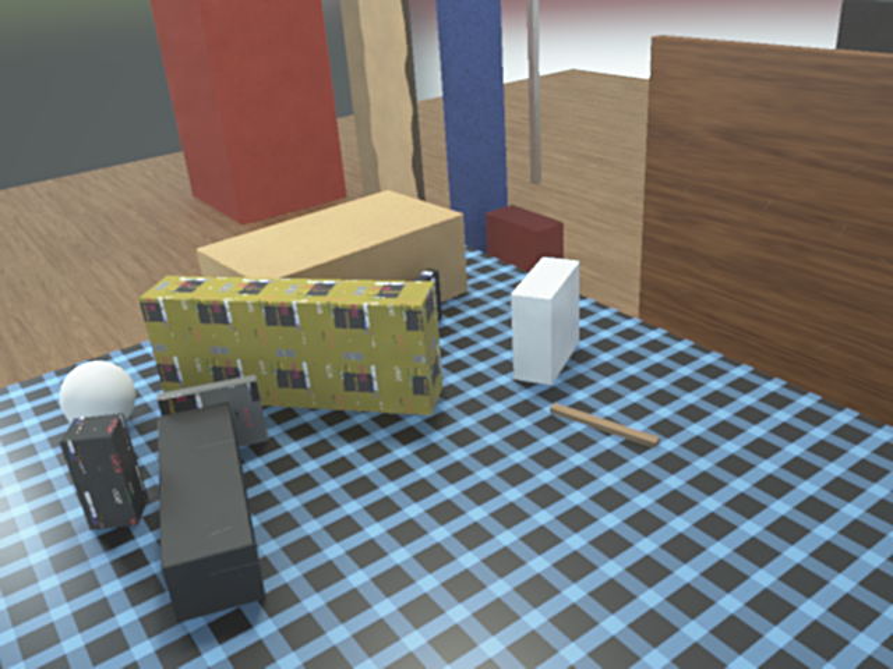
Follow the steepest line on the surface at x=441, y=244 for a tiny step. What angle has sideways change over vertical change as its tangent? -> Approximately 0°.
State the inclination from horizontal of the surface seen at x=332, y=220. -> Approximately 0°.
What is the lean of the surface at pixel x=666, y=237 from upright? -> Approximately 0°.
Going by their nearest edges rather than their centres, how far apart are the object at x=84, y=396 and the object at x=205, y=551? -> Approximately 64 mm.
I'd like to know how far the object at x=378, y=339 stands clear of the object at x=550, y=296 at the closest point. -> Approximately 61 mm.
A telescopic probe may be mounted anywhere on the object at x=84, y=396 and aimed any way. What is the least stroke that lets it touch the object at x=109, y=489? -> Approximately 81 mm.
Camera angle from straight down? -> Approximately 63°.
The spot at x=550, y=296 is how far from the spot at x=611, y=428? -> Approximately 115 mm.
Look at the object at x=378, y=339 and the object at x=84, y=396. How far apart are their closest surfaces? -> Approximately 23 mm.
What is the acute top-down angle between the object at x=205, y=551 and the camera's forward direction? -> Approximately 16°.
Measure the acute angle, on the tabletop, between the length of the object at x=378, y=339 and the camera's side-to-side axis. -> Approximately 12°.
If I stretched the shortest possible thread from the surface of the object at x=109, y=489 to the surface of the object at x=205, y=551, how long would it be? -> Approximately 16 mm.
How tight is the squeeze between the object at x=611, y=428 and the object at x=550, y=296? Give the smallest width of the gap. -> Approximately 34 mm.
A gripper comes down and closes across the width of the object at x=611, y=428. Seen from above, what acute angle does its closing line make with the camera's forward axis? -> Approximately 38°.
